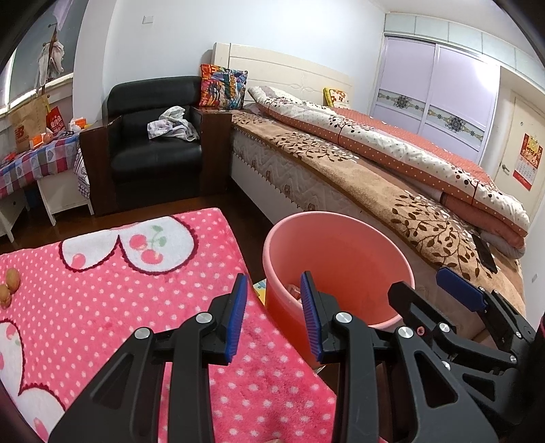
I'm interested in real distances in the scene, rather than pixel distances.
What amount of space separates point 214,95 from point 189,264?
4.813 feet

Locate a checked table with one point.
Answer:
(31, 160)

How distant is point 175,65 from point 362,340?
6.383ft

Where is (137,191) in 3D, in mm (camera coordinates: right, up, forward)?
(-786, 193, 1021)

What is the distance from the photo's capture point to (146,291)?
21.5 centimetres

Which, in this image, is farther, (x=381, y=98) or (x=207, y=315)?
(x=381, y=98)

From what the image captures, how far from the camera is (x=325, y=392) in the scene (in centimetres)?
14.8

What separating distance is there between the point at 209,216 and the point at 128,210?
1.063 meters

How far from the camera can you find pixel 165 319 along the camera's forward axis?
0.637 ft

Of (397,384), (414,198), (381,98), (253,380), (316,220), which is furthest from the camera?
(381,98)

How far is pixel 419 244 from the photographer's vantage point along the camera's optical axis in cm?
41.0

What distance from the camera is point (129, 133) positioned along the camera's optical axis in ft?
3.534

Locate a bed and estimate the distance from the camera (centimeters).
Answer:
[375, 170], 67.0 centimeters

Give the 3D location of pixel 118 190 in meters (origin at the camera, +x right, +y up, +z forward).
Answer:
(-0.881, 0.195, 0.944)

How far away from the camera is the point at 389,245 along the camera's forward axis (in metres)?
0.313

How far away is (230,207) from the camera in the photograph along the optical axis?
1.258 meters

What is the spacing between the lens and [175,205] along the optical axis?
118.1 cm

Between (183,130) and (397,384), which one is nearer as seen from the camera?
(397,384)

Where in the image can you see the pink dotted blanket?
(102,290)

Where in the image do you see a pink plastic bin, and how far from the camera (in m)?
(341,245), 0.372 m

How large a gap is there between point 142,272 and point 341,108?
2.246m

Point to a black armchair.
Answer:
[157, 150]
